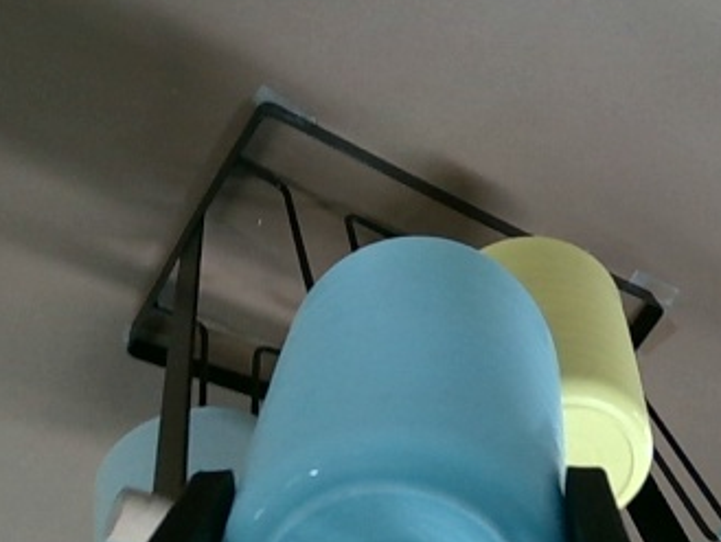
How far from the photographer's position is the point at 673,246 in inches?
16.62

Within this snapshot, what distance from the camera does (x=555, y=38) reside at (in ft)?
1.17

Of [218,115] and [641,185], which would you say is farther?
[641,185]

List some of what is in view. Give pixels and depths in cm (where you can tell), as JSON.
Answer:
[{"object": "black wire rack", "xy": [382, 187]}, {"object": "blue cup", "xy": [406, 461], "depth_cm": 13.2}]

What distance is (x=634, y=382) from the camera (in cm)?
28.0

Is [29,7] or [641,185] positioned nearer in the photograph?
[29,7]

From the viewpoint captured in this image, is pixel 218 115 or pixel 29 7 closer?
pixel 29 7

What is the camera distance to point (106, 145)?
0.36 meters

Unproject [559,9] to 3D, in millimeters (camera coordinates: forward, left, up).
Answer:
(349, -85, 112)

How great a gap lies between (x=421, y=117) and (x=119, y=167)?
0.13 meters

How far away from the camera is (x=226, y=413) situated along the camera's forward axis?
361mm

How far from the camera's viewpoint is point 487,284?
0.19 metres

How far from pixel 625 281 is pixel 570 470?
29.1 cm

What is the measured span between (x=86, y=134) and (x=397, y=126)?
0.13 metres

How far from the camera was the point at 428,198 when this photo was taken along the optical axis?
38.8 centimetres

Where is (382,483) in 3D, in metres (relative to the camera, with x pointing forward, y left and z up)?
(0.131, -0.004, -0.031)

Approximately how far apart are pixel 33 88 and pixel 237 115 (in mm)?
78

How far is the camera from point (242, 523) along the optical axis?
5.46 inches
